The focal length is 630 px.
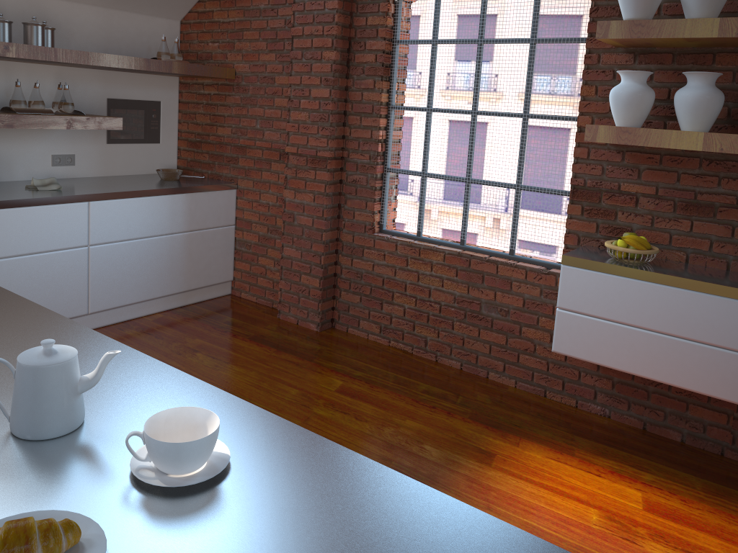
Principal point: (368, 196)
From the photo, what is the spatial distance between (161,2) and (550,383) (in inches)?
147

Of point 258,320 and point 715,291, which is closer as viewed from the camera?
point 715,291

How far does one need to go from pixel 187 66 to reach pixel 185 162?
40.0 inches

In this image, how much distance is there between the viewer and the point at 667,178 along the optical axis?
299 centimetres

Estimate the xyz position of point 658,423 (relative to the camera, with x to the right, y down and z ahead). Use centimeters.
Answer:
(142, 111, 311)

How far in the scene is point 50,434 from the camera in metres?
1.06

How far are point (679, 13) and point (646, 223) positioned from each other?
0.99 metres

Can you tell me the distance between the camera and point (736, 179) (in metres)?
2.82

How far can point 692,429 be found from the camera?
3002 millimetres

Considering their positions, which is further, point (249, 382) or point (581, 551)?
point (249, 382)

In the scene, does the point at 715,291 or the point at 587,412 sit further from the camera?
the point at 587,412

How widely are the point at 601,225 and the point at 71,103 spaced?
3182 mm

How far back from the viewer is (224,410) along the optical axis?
1.20 metres

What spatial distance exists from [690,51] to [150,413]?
109 inches

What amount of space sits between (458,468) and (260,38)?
3.14 m

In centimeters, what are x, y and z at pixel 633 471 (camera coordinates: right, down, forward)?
(115, 120, 275)

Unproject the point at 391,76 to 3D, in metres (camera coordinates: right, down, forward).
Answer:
(0.14, -0.75, 3.96)

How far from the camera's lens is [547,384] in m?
3.42

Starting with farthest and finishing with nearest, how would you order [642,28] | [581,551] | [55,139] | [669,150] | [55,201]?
[55,139] → [55,201] → [669,150] → [642,28] → [581,551]

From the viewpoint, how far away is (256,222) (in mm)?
4685

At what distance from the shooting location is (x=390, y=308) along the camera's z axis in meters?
4.00

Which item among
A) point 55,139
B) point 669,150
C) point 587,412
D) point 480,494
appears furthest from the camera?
point 55,139

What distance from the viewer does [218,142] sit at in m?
4.87
